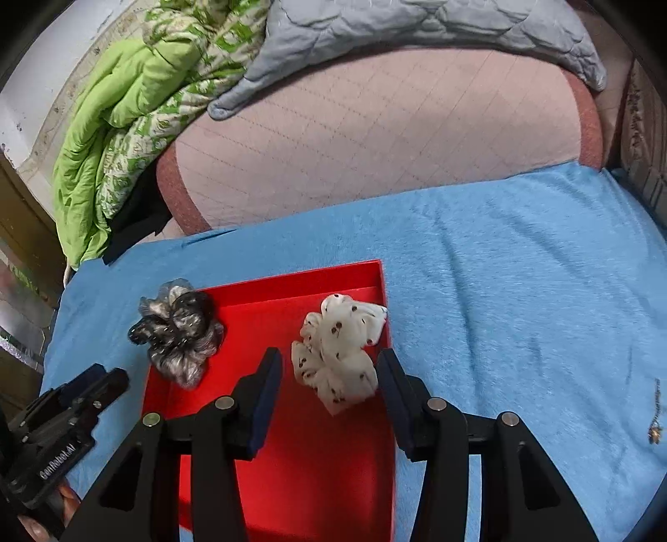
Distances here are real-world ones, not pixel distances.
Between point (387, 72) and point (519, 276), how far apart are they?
0.891 ft

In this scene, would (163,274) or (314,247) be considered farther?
(163,274)

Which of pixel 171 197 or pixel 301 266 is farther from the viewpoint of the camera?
pixel 171 197

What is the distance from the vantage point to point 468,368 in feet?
0.54

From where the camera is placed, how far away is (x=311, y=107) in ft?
0.84

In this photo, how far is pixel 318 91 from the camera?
24.4 cm

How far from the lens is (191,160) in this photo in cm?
30.7

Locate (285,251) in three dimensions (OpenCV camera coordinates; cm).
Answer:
(-5.2, -4.3, 30.1)

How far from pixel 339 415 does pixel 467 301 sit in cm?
13.8

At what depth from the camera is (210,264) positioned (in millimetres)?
332

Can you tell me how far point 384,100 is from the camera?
23.9 cm

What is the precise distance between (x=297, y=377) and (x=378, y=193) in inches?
10.16

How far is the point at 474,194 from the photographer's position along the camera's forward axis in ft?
0.87

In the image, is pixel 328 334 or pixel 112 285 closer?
pixel 328 334

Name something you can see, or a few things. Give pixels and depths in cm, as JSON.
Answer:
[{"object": "blue towel", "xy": [521, 270], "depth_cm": 18.8}, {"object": "shallow red tray", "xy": [291, 480], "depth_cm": 15.3}, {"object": "white dotted scrunchie", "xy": [337, 354], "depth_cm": 14.7}]

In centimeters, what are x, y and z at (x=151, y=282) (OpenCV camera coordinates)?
(-29.1, -0.8, 34.8)

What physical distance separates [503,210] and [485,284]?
11.3cm

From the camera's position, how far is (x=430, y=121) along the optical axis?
244 mm
